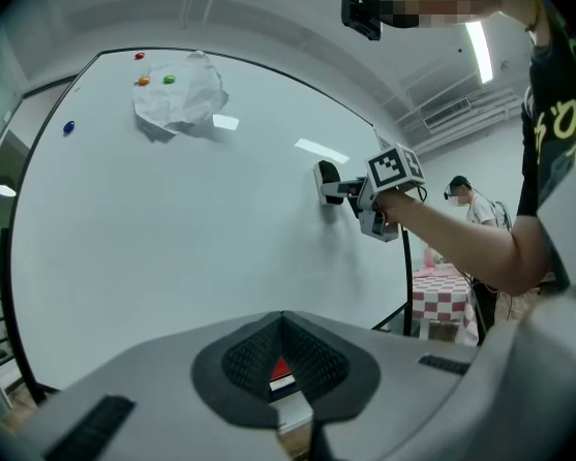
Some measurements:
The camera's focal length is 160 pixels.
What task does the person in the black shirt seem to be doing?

They seem to be wiping a whiteboard with an eraser held in a hand-held gripper.

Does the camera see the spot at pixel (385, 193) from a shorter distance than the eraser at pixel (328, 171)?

Yes

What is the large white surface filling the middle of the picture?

A whiteboard

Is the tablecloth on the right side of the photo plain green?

No, it's checkered.

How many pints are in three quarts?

Six pints

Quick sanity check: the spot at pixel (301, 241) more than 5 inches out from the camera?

Yes

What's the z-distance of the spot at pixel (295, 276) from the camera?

~11.7 inches

